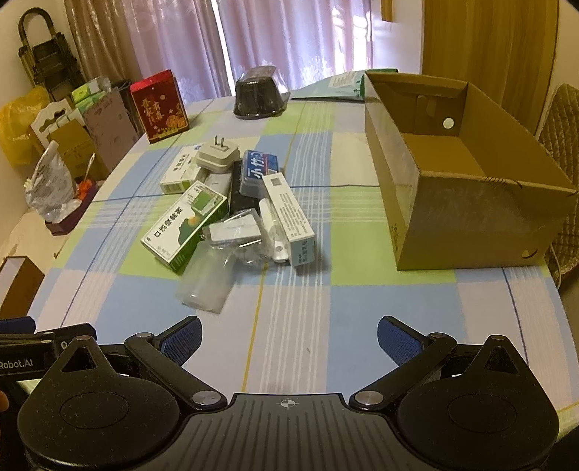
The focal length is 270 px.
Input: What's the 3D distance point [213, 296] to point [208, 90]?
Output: 158.3 centimeters.
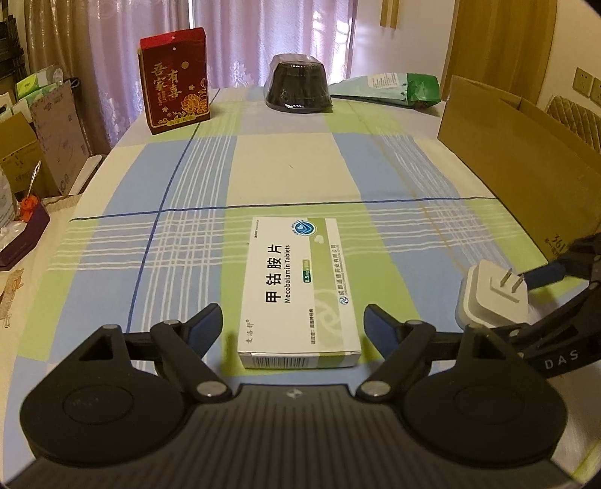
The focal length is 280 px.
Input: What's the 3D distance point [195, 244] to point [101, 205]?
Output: 14.8 centimeters.
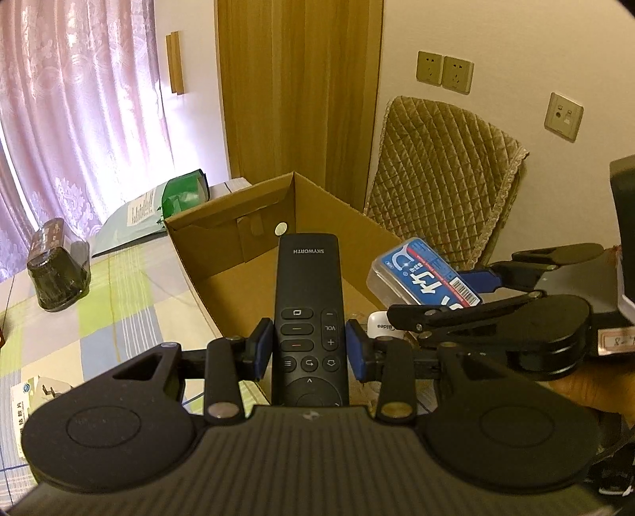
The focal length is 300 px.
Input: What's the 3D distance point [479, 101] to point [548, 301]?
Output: 68.1 centimeters.
